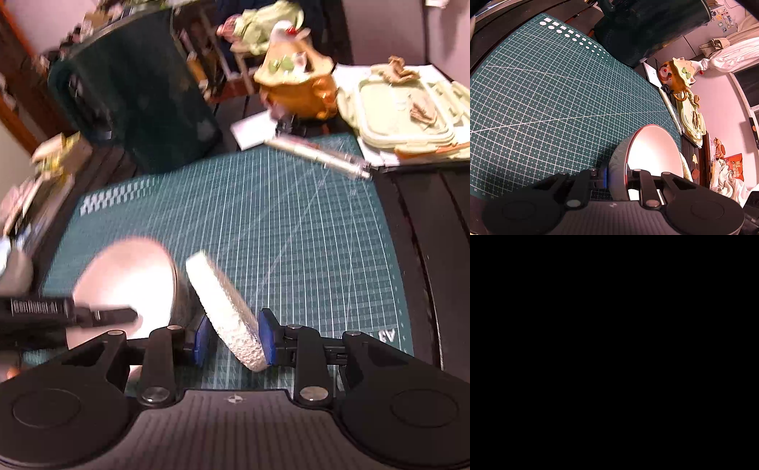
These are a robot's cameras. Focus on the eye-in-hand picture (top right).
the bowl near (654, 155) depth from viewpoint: 16.8 centimeters
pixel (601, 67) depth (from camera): 21.1 centimeters
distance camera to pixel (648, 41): 21.3 centimeters
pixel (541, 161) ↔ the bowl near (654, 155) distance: 13.5 centimeters
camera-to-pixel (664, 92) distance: 33.5 centimeters
